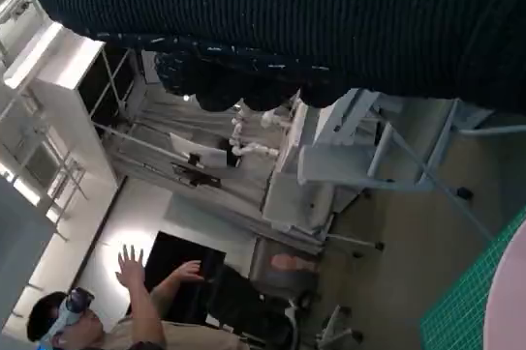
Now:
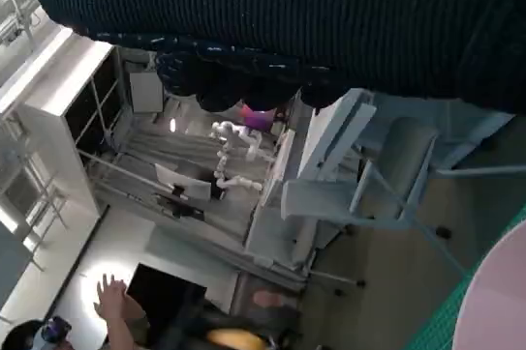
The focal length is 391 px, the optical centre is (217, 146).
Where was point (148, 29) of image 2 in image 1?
on the gripper
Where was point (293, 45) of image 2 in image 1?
on the gripper
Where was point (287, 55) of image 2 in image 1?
on the gripper
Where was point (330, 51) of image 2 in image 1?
on the gripper
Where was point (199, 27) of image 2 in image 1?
on the gripper
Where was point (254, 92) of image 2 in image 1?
on the gripper
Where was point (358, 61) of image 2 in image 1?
on the gripper
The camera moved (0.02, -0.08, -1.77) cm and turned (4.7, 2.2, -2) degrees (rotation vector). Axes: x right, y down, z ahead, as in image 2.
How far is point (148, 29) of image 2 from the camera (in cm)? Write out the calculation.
Match in image 1: it moves with the camera, so can't triangulate
Depth by eye ≈ 8.8 cm
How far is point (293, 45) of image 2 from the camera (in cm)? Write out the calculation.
Match in image 1: it moves with the camera, so can't triangulate
Depth by eye ≈ 7.7 cm
